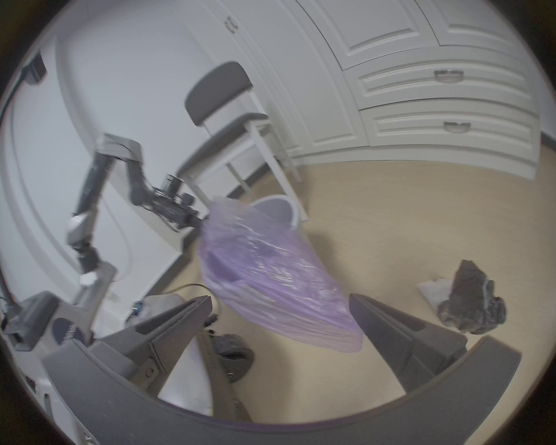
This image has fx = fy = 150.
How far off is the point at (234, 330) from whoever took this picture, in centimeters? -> The camera is separated from the point at (234, 330) by 40.0 centimeters.
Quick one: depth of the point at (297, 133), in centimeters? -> In camera coordinates, the point at (297, 133) has a depth of 87.7 centimeters.
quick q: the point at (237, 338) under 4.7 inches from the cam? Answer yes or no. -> no
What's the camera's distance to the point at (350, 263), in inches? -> The depth of the point at (350, 263) is 14.9 inches.
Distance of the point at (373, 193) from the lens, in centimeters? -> The estimated depth of the point at (373, 193) from the camera is 51.4 centimeters.
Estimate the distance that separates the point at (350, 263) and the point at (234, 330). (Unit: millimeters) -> The distance of the point at (350, 263) from the point at (234, 330) is about 407 millimeters.
